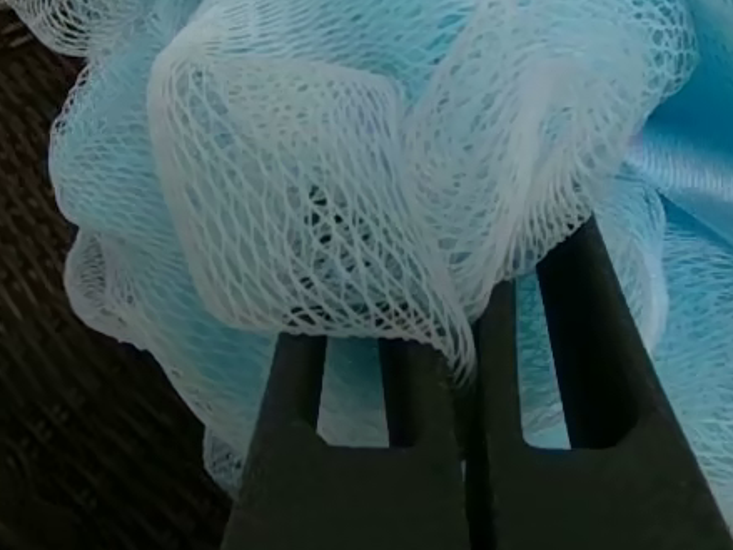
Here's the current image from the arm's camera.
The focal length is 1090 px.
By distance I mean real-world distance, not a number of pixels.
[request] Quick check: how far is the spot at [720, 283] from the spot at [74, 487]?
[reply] 8 inches
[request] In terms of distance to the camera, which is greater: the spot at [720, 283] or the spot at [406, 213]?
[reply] The spot at [720, 283]
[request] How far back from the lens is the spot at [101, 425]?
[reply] 11 inches
